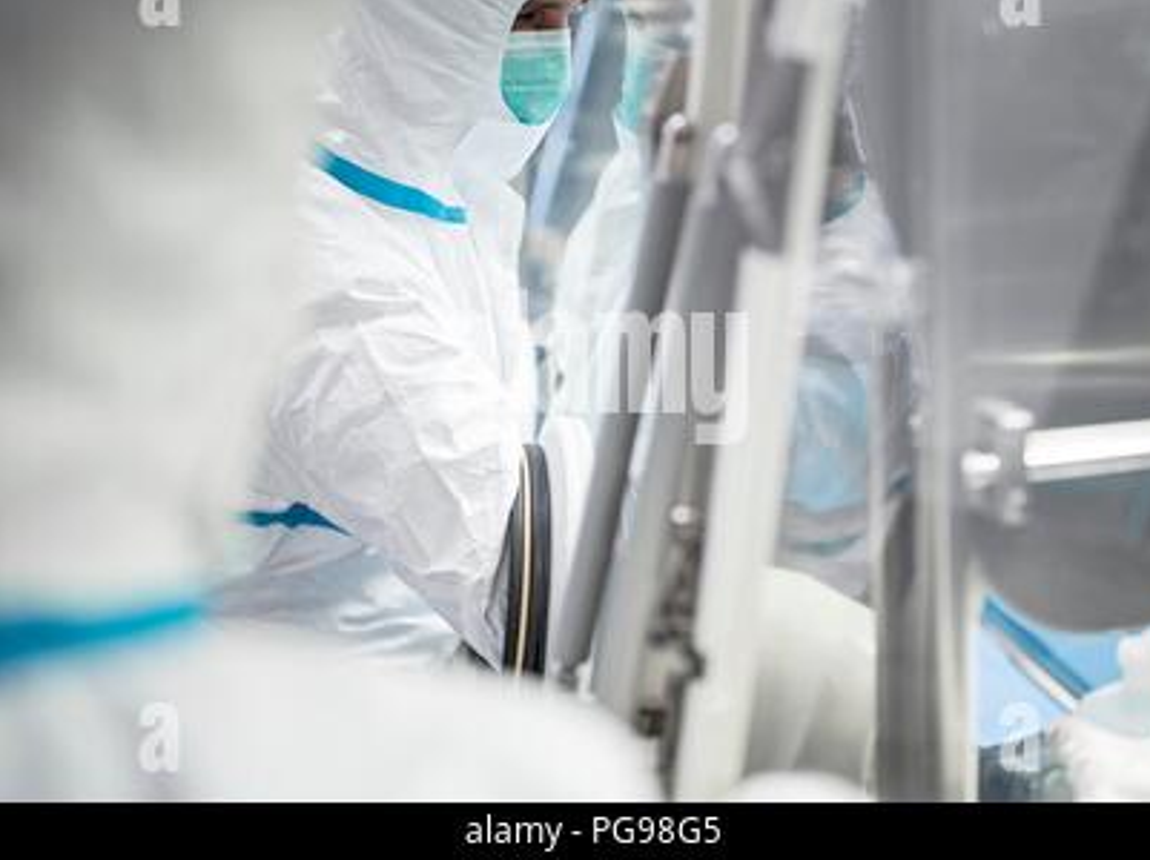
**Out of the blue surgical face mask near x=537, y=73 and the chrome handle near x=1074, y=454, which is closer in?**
chrome handle

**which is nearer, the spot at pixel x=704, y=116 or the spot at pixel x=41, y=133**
spot at pixel x=41, y=133

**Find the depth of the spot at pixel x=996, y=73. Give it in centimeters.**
163

